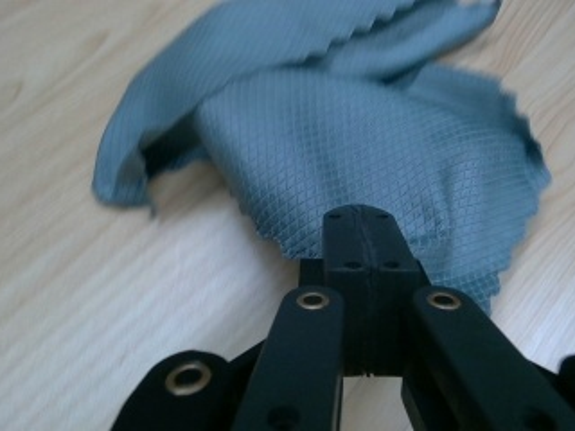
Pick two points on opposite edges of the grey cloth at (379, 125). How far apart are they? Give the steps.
Real size ~ 18.0 cm
Endpoints: (148, 66), (545, 169)
Apparent size = sqrt((545 - 148)**2 + (169 - 66)**2) = 410 px
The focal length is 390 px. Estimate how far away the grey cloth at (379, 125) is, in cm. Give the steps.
Depth = focal length * real size / apparent size = 390 * 18.0 / 410 = 17.1 cm
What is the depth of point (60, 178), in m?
0.167
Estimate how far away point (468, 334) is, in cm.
6.3
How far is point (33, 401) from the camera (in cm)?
12.7
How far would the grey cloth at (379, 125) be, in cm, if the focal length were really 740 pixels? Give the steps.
Depth = focal length * real size / apparent size = 740 * 18.0 / 410 = 32.5 cm
